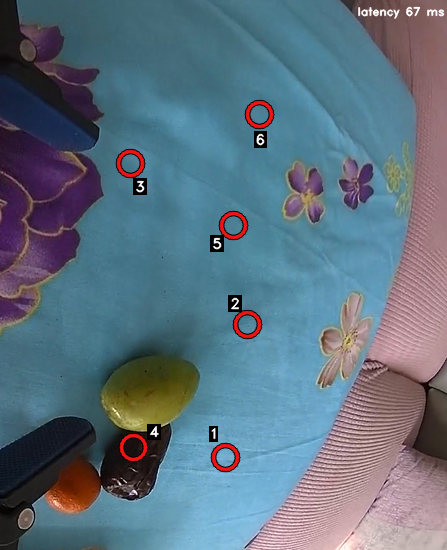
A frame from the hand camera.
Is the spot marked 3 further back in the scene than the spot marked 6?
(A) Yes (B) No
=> (B)
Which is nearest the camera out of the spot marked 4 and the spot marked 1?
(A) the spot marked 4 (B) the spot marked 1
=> (A)
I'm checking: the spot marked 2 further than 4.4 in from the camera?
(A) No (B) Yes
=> (B)
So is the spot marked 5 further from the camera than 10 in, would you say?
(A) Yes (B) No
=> (B)
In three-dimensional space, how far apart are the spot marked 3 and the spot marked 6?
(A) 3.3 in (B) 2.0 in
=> (A)
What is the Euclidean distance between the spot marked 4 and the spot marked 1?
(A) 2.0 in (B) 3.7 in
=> (B)
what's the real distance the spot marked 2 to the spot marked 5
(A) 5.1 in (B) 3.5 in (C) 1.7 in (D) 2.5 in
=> (D)
